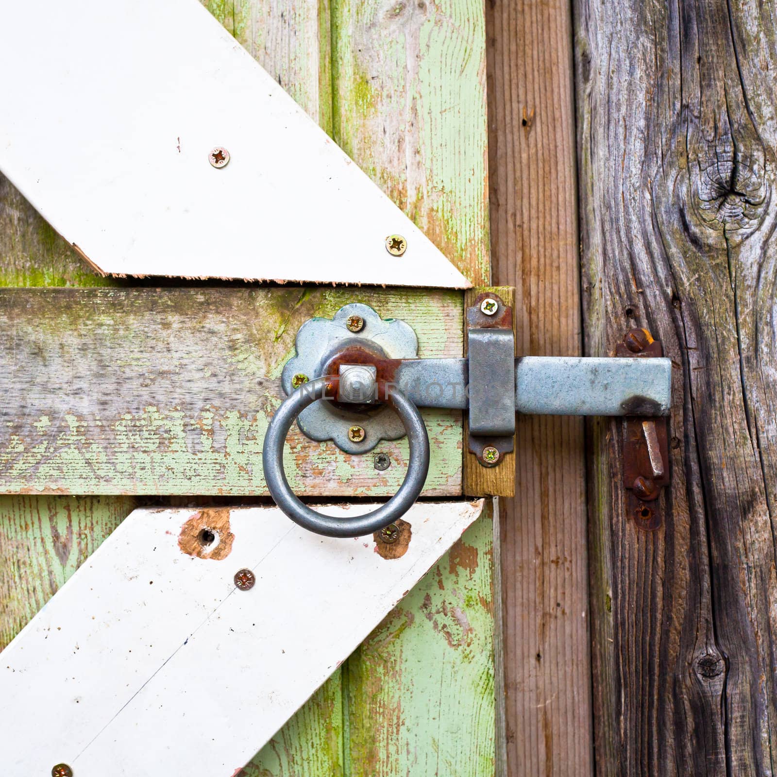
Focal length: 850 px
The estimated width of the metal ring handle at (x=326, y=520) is 72mm.
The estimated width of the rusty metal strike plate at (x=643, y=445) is 22mm.
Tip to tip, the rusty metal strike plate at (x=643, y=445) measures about 99mm.
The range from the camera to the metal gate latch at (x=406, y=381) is 403mm.
